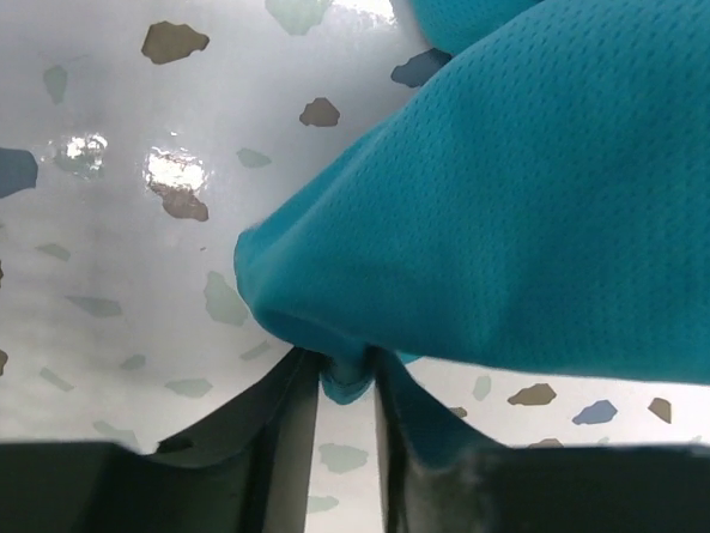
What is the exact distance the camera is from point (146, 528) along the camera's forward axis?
0.044 metres

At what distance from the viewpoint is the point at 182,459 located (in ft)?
0.204

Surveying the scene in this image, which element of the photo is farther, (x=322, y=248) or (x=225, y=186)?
(x=225, y=186)

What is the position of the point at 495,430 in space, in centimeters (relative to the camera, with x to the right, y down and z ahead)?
(5.4, 6.4, 17.8)

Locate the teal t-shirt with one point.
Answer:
[519,200]

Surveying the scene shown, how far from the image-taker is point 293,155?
126 millimetres

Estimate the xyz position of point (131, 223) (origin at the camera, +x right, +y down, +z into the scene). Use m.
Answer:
(-0.061, -0.012, 0.128)

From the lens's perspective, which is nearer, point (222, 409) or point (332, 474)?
point (222, 409)

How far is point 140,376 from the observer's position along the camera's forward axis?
14.8cm

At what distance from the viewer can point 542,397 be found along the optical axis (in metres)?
0.174

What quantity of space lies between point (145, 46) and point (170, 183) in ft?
0.108

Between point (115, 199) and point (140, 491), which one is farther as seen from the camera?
point (115, 199)

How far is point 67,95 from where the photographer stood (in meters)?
0.114

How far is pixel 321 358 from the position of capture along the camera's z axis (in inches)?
5.64

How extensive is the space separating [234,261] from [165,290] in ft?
0.074

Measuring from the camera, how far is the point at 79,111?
0.116m

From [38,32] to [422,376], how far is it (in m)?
0.143

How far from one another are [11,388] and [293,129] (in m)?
0.117
